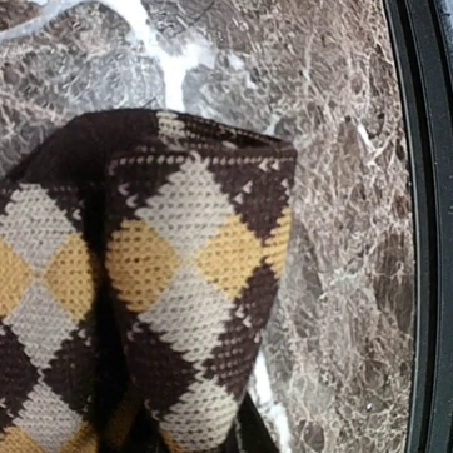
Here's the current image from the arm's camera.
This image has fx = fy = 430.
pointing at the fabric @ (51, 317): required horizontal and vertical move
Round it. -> Left: 3 cm and up: 3 cm.
